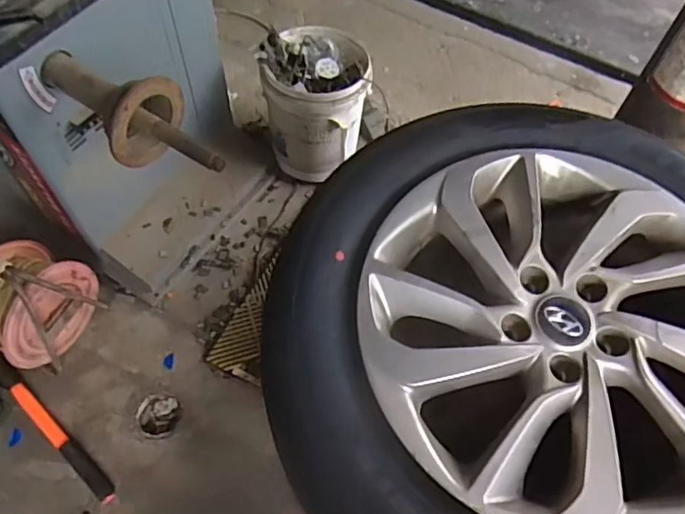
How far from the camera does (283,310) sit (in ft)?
2.142

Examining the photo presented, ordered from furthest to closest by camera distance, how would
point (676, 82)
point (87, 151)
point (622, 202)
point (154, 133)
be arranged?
1. point (87, 151)
2. point (154, 133)
3. point (676, 82)
4. point (622, 202)

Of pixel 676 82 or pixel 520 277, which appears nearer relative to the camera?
pixel 520 277

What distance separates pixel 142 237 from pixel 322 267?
1100mm

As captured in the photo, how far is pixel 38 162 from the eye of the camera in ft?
4.173

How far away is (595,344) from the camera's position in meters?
0.646

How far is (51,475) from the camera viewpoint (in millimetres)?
1394

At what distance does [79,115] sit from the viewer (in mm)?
1273

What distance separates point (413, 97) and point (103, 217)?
1.170 meters

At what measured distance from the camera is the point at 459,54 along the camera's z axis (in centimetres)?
217.5

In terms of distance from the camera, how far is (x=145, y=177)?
1612 millimetres

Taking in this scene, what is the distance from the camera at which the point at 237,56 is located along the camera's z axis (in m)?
2.125

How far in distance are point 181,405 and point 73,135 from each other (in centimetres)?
69.0

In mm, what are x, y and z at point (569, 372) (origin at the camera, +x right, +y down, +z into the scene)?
(247, 126, 642)

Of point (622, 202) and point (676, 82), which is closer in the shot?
point (622, 202)

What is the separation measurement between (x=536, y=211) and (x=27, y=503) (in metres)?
1.313

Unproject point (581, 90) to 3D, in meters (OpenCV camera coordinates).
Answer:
(0.885, -0.616, 2.181)

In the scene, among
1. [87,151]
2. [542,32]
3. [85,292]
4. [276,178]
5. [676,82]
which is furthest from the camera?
[542,32]

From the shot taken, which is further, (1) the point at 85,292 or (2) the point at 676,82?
(1) the point at 85,292

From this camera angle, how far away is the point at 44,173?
1324mm

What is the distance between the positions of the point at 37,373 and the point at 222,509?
56.2 cm

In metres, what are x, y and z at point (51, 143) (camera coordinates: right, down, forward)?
(-0.612, -0.238, 1.267)

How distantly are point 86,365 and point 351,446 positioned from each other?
1160mm
